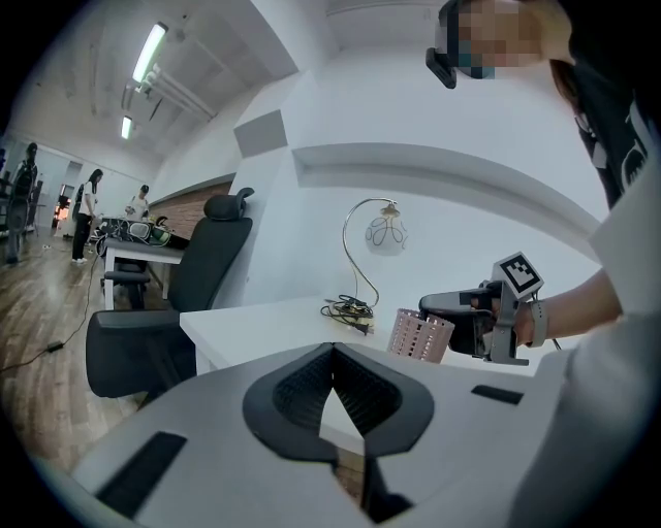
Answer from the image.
Pixel (335, 171) or pixel (240, 356): which one is nearer the camera? Tell me briefly. -> For pixel (335, 171) versus pixel (240, 356), closer to the camera is pixel (240, 356).
How far away does the pen holder at (418, 335) sit from the point where this was shot? Tell me briefly. -> The pen holder at (418, 335) is at a depth of 181 millimetres.
What's the z-distance of pixel (415, 217) from the camera? Tell me briefly. -> The camera is separated from pixel (415, 217) by 657 millimetres.
Give me the depth of pixel (466, 224). Tell me briefly. -> The camera is separated from pixel (466, 224) by 571 millimetres.
What is the depth value of pixel (423, 211)? Tell me briefly. -> Pixel (423, 211) appears at a camera distance of 645 millimetres.
